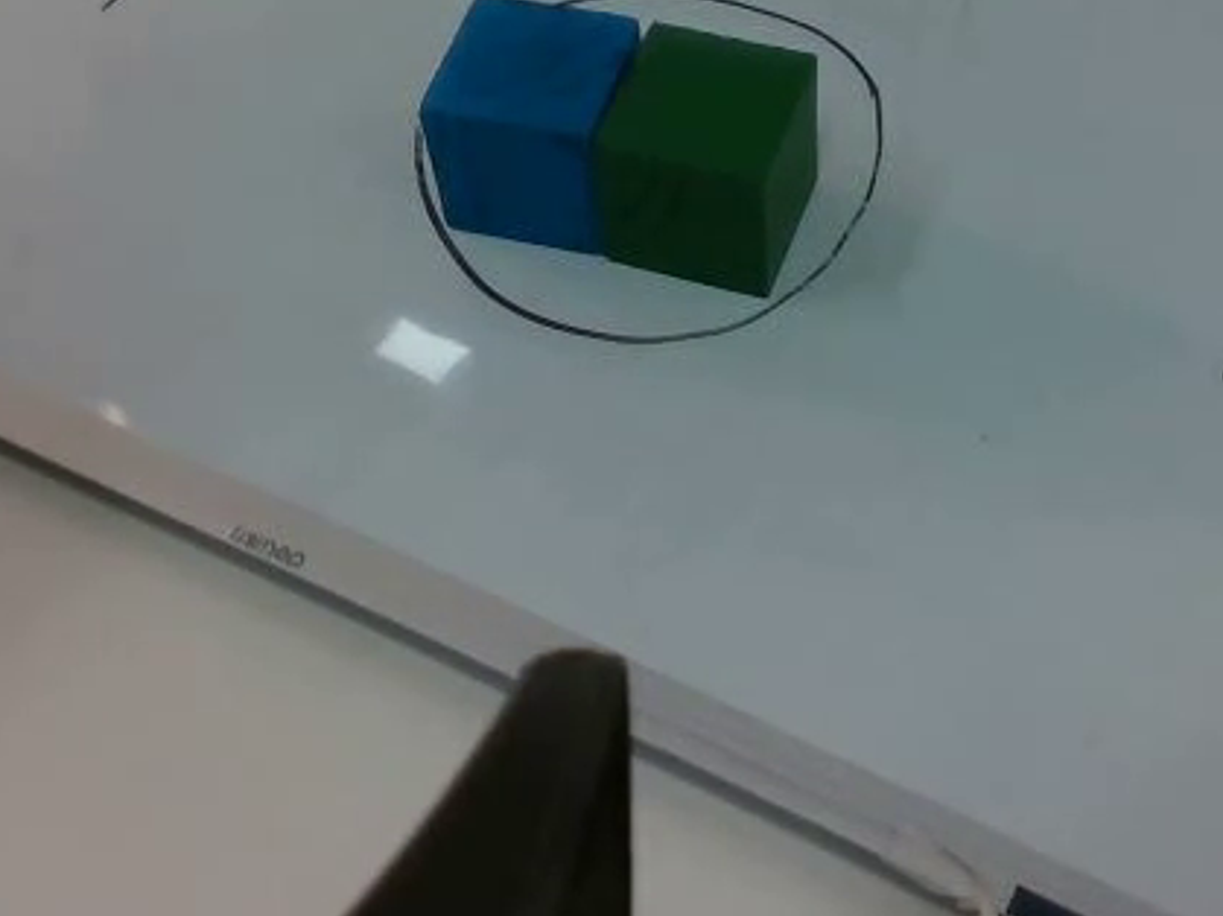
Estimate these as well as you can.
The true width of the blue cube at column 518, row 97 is 4.8 centimeters.
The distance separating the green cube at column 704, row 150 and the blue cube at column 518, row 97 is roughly 5.5 centimeters.
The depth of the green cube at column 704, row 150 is 46.6 centimeters.
